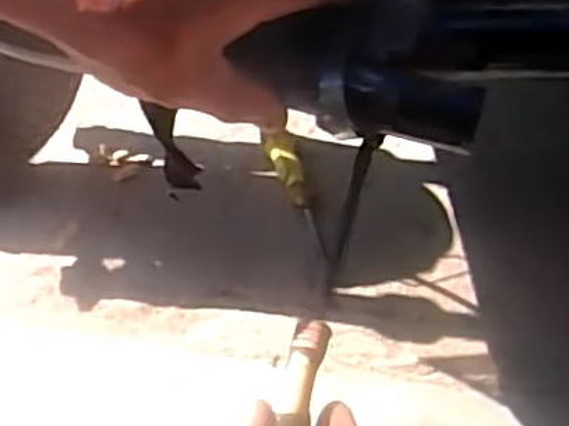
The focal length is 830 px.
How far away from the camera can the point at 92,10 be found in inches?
12.64

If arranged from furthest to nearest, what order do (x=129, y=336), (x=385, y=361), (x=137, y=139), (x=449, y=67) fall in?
(x=137, y=139), (x=129, y=336), (x=385, y=361), (x=449, y=67)

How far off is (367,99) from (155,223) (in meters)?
0.501

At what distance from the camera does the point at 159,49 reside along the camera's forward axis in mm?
334

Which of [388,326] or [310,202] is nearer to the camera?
[388,326]

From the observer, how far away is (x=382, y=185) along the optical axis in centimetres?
82.6

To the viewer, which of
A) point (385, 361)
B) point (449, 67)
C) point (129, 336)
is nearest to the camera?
point (449, 67)

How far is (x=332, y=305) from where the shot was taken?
2.463ft

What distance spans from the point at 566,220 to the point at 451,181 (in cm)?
11.9

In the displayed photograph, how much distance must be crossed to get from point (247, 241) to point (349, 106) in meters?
0.437

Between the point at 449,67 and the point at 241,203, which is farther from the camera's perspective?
the point at 241,203

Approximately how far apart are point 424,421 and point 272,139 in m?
0.356

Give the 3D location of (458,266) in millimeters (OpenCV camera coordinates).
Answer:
(161, 50, 767)

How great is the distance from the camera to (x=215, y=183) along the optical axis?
851mm

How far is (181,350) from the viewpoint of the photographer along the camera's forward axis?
2.454ft

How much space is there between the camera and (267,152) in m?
0.867

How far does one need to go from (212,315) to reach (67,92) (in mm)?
264

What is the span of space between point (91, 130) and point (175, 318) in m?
0.285

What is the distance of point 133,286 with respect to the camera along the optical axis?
0.797 meters

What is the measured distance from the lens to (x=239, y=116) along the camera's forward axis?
1.234 ft

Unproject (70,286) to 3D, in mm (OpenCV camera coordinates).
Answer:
(-206, 71, 815)

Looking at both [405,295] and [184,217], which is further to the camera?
[184,217]

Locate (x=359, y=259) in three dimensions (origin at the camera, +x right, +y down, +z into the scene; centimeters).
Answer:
(6.9, 4.3, 76.7)
